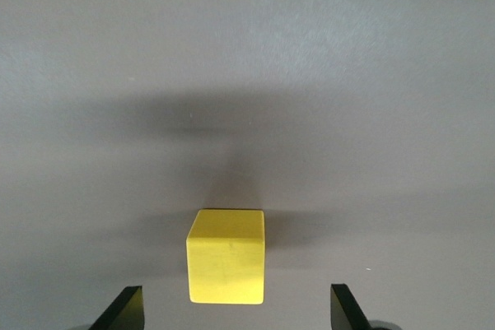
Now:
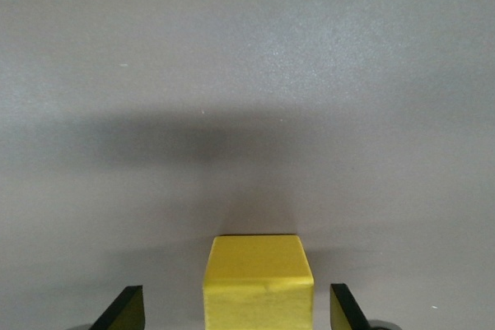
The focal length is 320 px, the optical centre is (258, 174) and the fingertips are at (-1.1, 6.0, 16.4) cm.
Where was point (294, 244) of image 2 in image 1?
[258, 215]
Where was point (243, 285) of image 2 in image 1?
[215, 242]
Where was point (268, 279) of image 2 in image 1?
[233, 239]
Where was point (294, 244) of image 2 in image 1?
[257, 216]
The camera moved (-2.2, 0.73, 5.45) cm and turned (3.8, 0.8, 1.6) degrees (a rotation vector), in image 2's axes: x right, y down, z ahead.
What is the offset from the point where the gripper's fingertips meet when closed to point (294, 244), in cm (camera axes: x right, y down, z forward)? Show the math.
In image 1: (258, 215)
Lens distortion: small
With the camera's turn undone = (258, 215) rotated by (-3.8, -0.8, -1.6) degrees = (255, 237)
Parallax in x = 255 - 294 = -39 px
Pixels from centre = 255 - 258 = -3 px
Depth = (focal length × move right - pixels from centre × move ahead) / parallax = (320 × (-2.2) - (-3) × 5.45) / (-39) = (-704 - (-16.35)) / (-39) = -687.65 / (-39) = 17.6 cm
Right of the camera = (x - centre x) × depth / focal length = (294 - 258) × 17.6 / 320 = 2.0 cm
Down from the camera = (y - centre y) × depth / focal length = (244 - 174) × 17.6 / 320 = 3.9 cm
Offset = (right, down, depth) - fingertips = (2.0, 3.9, 17.6) - (-1.1, 6.0, 16.4) = (3.1, -2.1, 1.2) cm
Between the fingers? no
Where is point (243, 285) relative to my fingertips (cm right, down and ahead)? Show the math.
In image 1: (215, 242)
Lens distortion: small
With the camera's turn undone = (215, 242) rotated by (-3.8, -0.8, -1.6) degrees = (212, 266)
Parallax in x = 212 - 243 = -31 px
Pixels from centre = 212 - 258 = -46 px
Depth = (focal length × move right - pixels from centre × move ahead) / parallax = (320 × (-2.2) - (-46) × 5.45) / (-31) = (-704 - (-250.7)) / (-31) = -453.3 / (-31) = 14.6 cm
Right of the camera = (x - centre x) × depth / focal length = (243 - 258) × 14.6 / 320 = -0.7 cm
Down from the camera = (y - centre y) × depth / focal length = (285 - 174) × 14.6 / 320 = 5.1 cm
Offset = (right, down, depth) - fingertips = (-0.7, 5.1, 14.6) - (-1.1, 6.0, 16.4) = (0.4, -0.9, -1.8) cm
Between the fingers? maybe
